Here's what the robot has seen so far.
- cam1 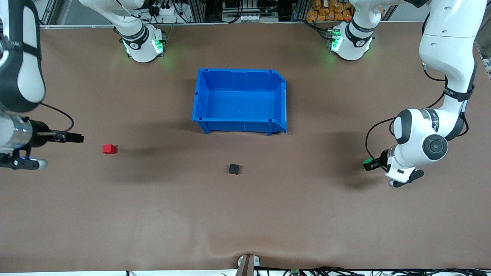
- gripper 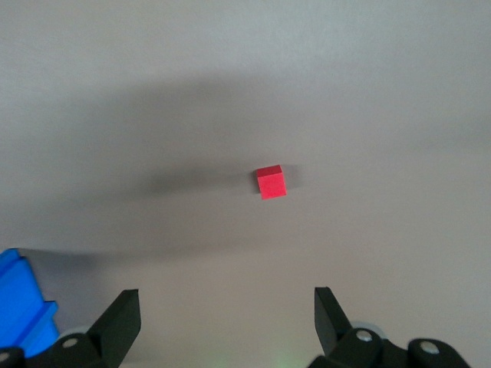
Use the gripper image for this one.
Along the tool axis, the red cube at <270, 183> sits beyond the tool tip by 25.1 centimeters.
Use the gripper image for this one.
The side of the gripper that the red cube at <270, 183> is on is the right.
